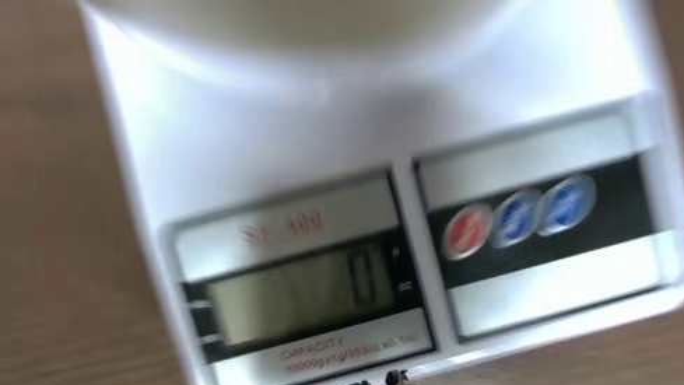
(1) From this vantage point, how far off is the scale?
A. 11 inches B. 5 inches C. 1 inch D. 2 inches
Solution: B
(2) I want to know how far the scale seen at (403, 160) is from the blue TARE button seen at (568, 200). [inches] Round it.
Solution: 2 inches
